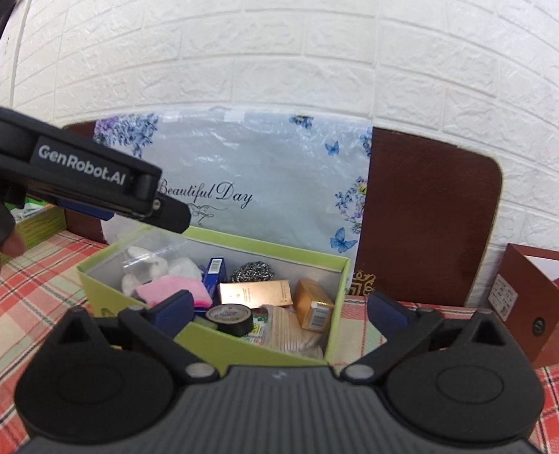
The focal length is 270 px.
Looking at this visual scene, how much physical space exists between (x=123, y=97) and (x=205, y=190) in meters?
0.252

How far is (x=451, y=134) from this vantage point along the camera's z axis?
308 millimetres

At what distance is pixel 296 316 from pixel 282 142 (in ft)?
0.714

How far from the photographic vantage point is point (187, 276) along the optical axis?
0.960 ft

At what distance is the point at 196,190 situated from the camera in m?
0.392

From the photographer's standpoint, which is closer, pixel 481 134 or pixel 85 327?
pixel 85 327

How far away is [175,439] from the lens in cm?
3.4

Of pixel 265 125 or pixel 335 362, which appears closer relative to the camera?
pixel 335 362

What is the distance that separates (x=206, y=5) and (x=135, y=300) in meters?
0.428

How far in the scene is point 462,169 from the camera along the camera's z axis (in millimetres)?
302

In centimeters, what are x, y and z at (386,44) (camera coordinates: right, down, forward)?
(14.6, -24.9, 28.7)

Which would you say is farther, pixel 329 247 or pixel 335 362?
pixel 329 247

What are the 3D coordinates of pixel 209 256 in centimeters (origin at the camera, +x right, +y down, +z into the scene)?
(-9.3, 3.9, 35.4)

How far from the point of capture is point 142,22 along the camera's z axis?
1.102ft

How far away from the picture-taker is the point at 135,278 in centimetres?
29.5

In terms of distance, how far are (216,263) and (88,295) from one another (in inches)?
6.61

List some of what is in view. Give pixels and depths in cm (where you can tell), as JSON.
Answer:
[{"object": "green-rimmed box", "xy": [242, 342], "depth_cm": 18.4}, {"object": "orange carton", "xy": [312, 304], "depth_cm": 25.0}, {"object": "blue carton", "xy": [214, 276], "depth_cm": 30.7}, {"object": "black tape roll", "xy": [230, 318], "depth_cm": 23.1}, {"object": "brown board", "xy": [429, 227], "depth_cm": 33.7}, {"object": "pink cloth", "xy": [169, 291]}]

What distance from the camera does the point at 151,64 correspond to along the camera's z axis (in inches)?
14.25
